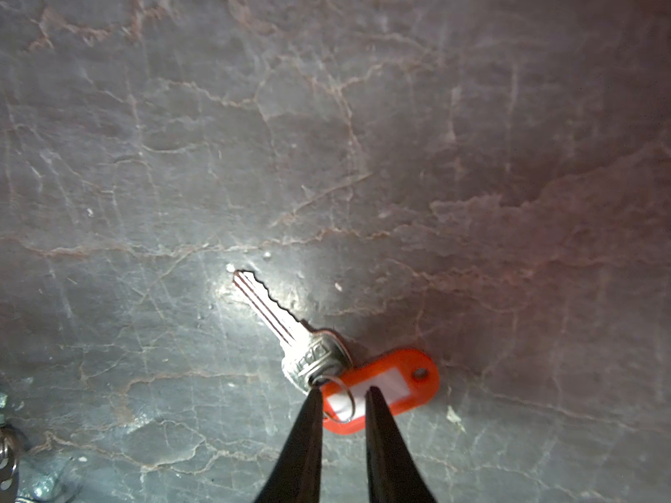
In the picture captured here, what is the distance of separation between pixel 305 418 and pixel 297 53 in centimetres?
9.6

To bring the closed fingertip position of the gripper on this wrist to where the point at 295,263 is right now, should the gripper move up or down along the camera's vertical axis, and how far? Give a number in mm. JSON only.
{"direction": "up", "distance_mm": 44}

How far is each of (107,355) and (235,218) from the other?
0.271 feet

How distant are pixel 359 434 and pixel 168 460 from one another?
89 millimetres

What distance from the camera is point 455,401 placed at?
0.104 meters

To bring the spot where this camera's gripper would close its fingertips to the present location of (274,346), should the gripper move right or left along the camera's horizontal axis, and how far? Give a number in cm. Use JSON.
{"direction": "left", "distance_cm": 2.3}

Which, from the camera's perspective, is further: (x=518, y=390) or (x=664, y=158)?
(x=518, y=390)

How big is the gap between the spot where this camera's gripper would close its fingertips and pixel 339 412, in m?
0.016

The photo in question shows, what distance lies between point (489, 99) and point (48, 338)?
0.183 m

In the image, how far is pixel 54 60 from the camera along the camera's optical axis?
3.48 inches

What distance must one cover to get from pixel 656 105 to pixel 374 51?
0.245 feet

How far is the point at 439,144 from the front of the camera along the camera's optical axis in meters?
0.080

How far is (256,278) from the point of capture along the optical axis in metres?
0.100

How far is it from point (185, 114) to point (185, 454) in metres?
0.133

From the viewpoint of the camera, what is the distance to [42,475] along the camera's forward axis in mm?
146

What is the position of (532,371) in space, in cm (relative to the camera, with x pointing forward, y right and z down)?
(9.6, 6.7, 3.8)

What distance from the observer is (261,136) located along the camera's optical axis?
8.6 centimetres

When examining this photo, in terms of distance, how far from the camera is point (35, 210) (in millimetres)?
104

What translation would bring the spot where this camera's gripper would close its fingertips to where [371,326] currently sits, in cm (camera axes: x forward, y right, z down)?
(0.4, 1.2, -2.3)

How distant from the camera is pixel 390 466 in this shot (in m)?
0.063

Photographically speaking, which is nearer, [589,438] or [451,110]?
[451,110]

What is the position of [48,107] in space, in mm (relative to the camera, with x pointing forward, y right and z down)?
(93, -94, -44)

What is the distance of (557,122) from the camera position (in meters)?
0.075

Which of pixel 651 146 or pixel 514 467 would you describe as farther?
pixel 514 467

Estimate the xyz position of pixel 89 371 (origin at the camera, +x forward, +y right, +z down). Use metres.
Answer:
(0.123, -0.104, 0.047)
